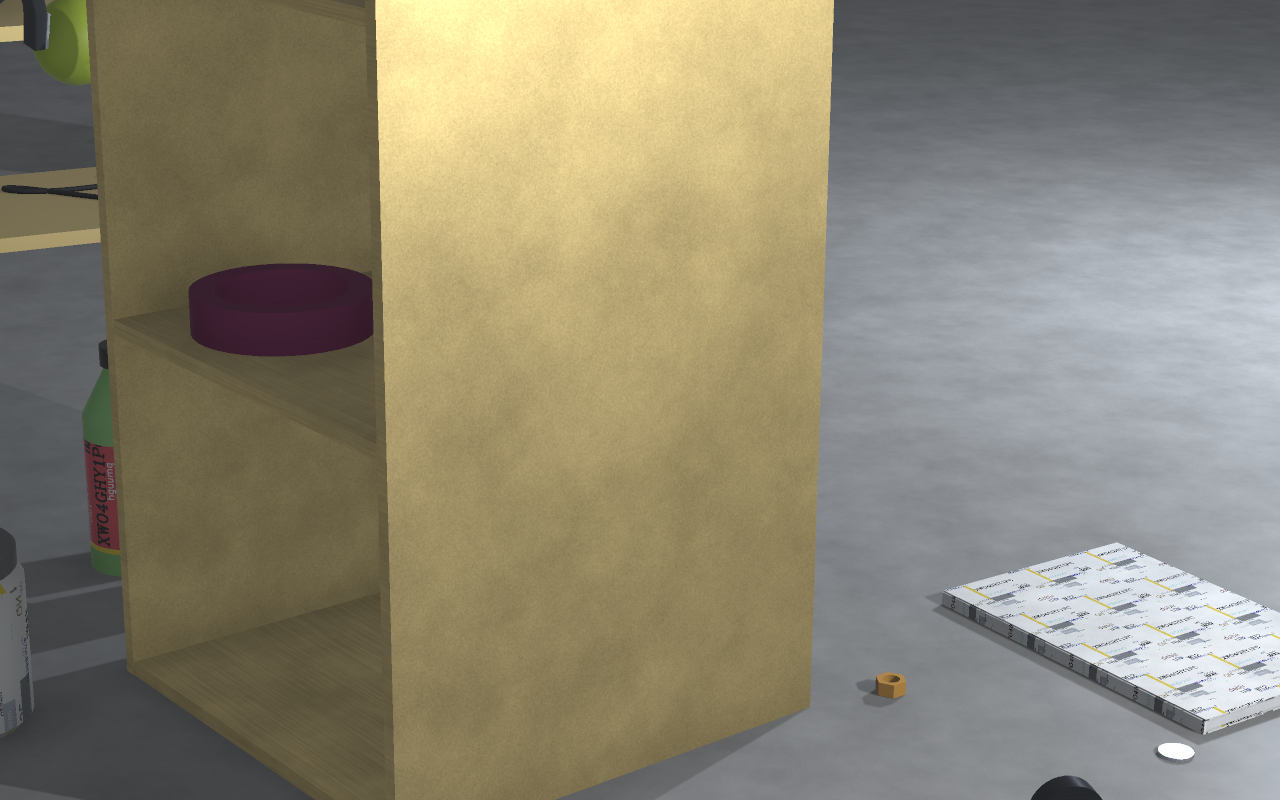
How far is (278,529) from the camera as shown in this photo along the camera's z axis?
147.0 centimetres

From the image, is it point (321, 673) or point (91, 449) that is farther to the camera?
point (91, 449)

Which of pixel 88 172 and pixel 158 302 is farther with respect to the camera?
pixel 88 172

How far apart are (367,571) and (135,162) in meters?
0.31

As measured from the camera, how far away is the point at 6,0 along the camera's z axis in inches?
95.36

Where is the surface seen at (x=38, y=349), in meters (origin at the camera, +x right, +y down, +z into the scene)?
(-0.503, -0.042, 2.042)

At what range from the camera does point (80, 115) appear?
2.95 m

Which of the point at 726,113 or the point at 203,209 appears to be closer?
the point at 726,113

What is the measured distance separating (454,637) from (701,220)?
0.809 feet

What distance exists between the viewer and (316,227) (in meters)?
1.43

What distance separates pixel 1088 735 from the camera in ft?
4.49

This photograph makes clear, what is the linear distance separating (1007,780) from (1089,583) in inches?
10.63

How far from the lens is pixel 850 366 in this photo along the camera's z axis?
6.619 ft

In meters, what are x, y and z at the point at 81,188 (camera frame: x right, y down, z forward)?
(-0.576, -0.218, 2.517)

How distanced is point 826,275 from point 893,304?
0.362 ft

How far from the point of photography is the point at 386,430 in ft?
3.80

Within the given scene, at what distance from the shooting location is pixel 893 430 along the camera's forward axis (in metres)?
1.86

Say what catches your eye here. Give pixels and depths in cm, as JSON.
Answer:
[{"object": "nut", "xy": [890, 685], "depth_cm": 140.8}, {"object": "coin", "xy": [1175, 752], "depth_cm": 134.4}]
